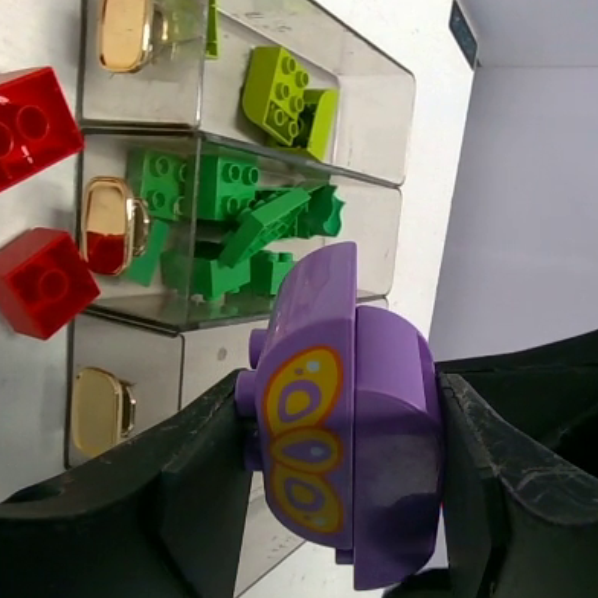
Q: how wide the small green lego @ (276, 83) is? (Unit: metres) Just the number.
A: 0.036
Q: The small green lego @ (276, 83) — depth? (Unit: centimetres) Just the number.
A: 34.4
